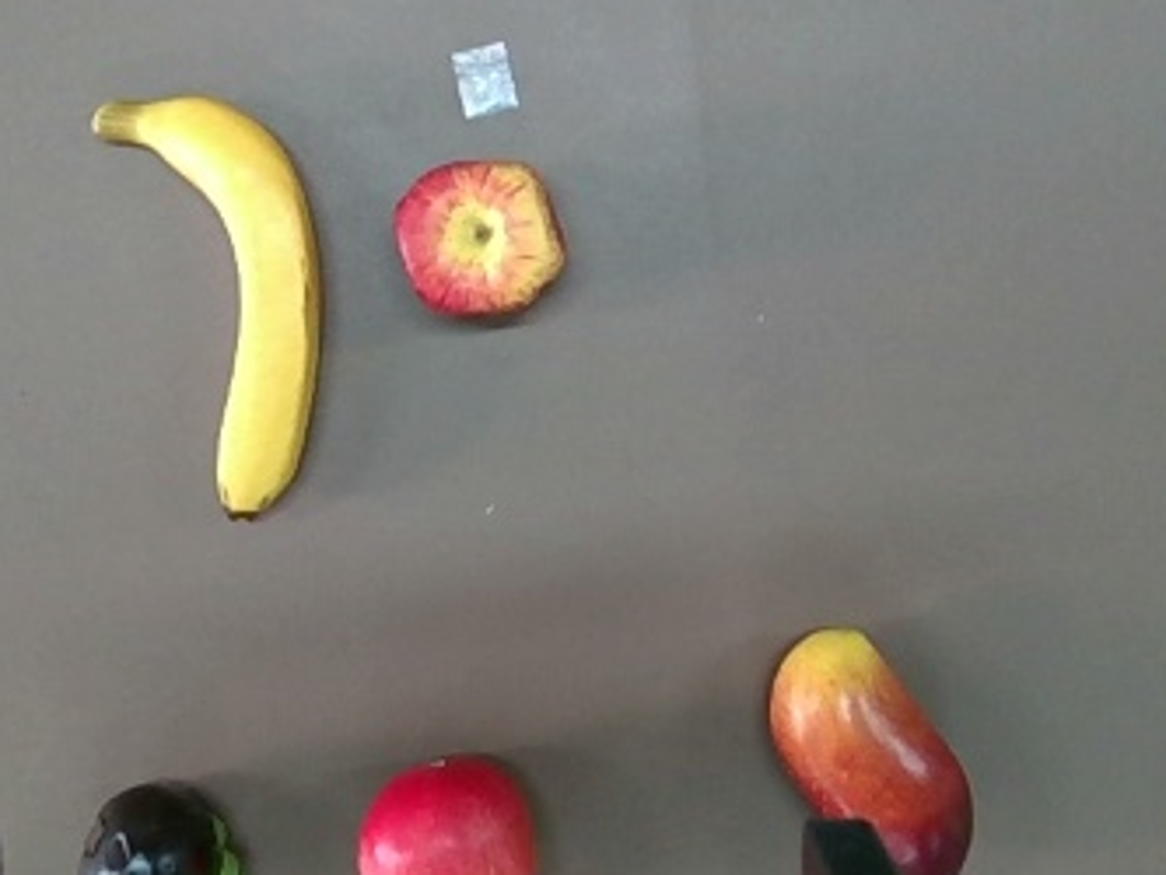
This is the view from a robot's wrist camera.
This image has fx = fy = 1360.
Q1. How far is the small white scrap @ (x=481, y=68) away from the apple @ (x=474, y=222)? Give it in inches. Leave out the unit.
A1. 3.6

Q2. How wide is the apple @ (x=474, y=222), so I know how far to open the claw? Give it in inches. Leave out the unit.
A2. 2.6

